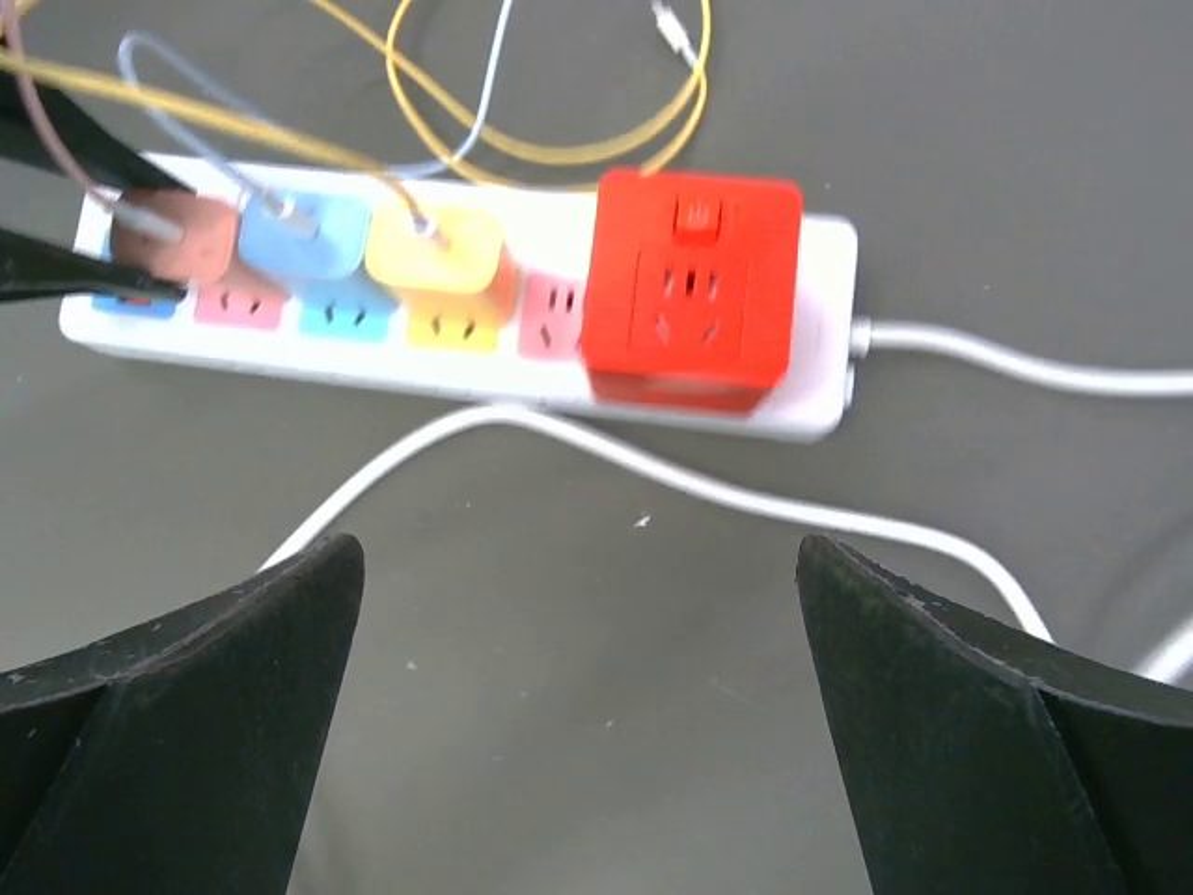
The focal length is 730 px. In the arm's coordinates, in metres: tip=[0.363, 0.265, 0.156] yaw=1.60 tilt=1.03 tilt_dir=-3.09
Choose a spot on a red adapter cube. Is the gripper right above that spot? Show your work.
Red adapter cube: pixel (690, 302)
Going straight down, the gripper lands at: (592, 561)
Gap right in the picture ≈ 0.029 m
Gap up in the picture ≈ 0.071 m
Picture right, in the arm's axes = (cos(yaw), sin(yaw)) = (cos(1.60), sin(1.60)) = (-0.029, 1.000)
Picture up, in the arm's axes = (-sin(yaw), cos(yaw)) = (-1.000, -0.029)
Move = gap right × picture right + gap up × picture up = 0.029 × (-0.029, 1.000) + 0.071 × (-1.000, -0.029) = (-0.072, 0.027) m
Target = tip + move = (0.363, 0.265) + (-0.072, 0.027) = (0.291, 0.292) m
Length of the move = √((-0.072)² + 0.027²) = 0.077 m
Lined up (within 0.02 m)? 0.077 ≥ 0.02, so no
